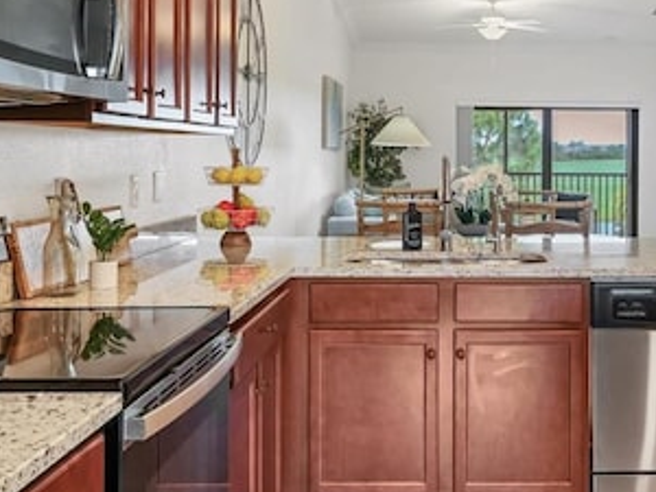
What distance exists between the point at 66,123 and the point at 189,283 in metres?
0.60

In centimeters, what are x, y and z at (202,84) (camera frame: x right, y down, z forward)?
(-40, -52, 293)

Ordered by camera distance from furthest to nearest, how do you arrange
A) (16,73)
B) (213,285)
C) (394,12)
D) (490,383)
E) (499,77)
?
(499,77) > (394,12) > (490,383) > (213,285) > (16,73)

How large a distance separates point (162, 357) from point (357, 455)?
63.1 inches

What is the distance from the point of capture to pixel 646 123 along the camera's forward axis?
34.7 ft

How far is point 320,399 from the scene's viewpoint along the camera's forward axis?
3135 millimetres

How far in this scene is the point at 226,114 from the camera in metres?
3.24

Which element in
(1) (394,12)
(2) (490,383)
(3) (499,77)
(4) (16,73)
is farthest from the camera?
(3) (499,77)

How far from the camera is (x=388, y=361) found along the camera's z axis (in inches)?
122

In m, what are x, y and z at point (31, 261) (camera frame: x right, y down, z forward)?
(-0.71, 0.03, 2.30)

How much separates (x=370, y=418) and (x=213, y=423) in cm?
114

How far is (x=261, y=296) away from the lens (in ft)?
8.35

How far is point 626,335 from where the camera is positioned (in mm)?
2936

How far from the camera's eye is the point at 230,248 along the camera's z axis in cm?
314

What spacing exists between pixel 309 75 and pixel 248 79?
239 centimetres

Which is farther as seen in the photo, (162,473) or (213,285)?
(213,285)

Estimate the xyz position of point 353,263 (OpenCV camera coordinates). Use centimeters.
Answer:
(9, 6, 319)

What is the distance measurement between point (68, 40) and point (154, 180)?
1.55 metres

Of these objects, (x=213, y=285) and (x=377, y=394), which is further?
(x=377, y=394)

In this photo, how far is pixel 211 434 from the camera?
6.76 ft

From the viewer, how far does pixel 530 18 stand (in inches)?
354

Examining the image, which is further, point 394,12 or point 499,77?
point 499,77

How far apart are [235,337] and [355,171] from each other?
8.34 meters
